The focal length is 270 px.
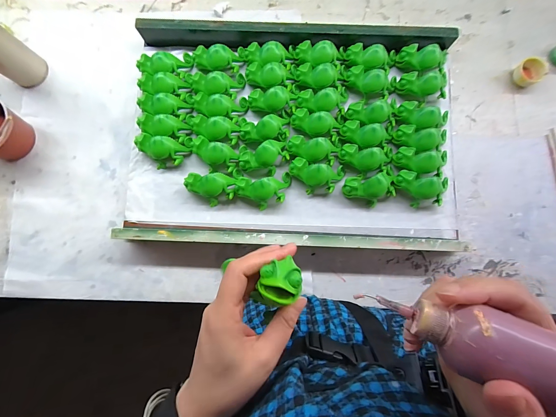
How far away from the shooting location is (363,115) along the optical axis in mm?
471

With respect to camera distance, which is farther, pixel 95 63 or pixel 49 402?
pixel 49 402

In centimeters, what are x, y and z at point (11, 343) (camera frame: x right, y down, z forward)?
(-132.0, 67.0, 131.3)

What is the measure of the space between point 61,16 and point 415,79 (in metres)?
0.705

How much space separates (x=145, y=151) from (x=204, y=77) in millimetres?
167

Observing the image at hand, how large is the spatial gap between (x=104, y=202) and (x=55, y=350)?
1.343m

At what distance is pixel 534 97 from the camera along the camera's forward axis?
0.502 meters

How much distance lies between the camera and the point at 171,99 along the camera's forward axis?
46.7 centimetres

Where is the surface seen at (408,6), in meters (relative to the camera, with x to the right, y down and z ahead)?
(0.266, -0.411, 0.538)

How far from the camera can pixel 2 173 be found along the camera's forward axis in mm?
499

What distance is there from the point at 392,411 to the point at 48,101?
2.353ft

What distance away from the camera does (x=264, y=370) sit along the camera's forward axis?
7.66 inches

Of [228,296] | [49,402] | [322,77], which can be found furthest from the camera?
[49,402]

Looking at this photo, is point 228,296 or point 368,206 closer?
point 228,296

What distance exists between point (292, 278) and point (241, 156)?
1.050ft

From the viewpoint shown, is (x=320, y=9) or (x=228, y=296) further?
(x=320, y=9)

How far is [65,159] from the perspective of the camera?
19.77 inches

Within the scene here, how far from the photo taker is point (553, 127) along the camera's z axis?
498 mm

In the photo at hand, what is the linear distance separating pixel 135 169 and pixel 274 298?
0.422 metres

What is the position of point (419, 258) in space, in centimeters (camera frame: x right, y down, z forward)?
(25.5, 9.0, 47.8)

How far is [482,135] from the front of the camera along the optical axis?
1.620 ft

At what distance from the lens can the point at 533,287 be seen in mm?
464

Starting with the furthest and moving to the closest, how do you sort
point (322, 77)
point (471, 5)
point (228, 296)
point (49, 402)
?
point (49, 402)
point (471, 5)
point (322, 77)
point (228, 296)
